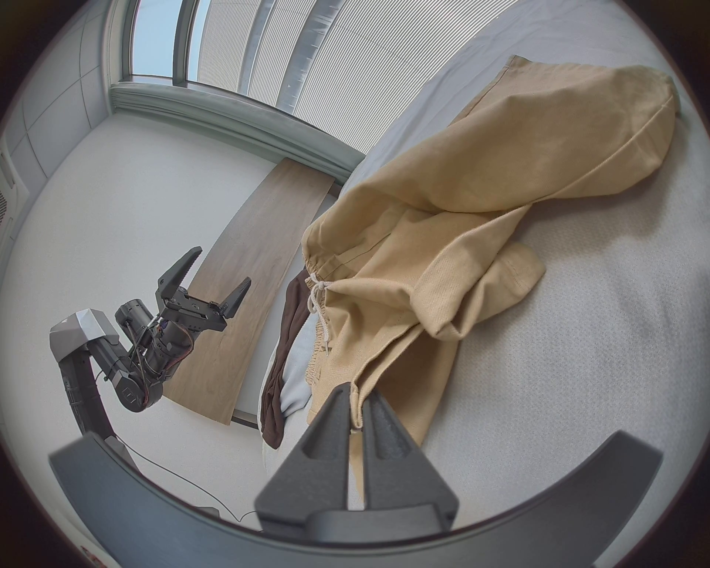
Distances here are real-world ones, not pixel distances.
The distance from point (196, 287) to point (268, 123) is 100.8 cm.
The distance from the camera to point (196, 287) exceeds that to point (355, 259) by 50.0 cm.
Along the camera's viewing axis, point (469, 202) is 9.5 cm out.
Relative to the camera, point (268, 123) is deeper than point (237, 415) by 23.2 cm.
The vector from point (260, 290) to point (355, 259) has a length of 75.5 cm.
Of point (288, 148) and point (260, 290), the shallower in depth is point (260, 290).
